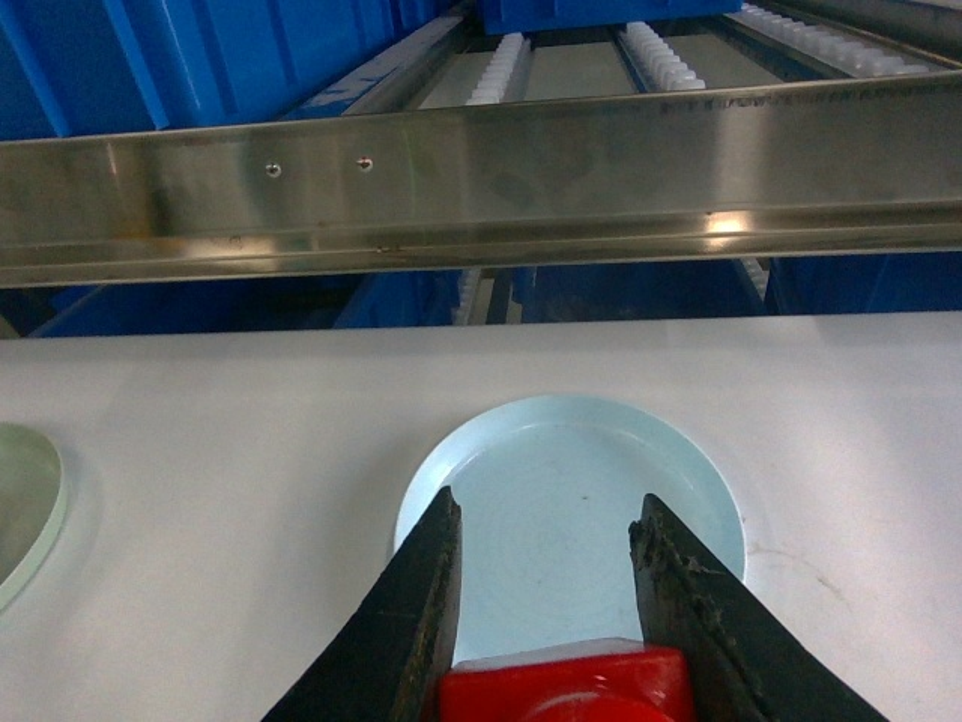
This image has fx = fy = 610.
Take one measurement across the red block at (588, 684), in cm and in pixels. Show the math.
Actual span ≈ 3.1 cm
Endpoints: (441, 684), (689, 684)
Span in the image = 689 - 441 = 248 px
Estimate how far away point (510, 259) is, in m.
0.39
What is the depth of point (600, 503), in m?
0.35
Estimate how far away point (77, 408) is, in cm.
45.7
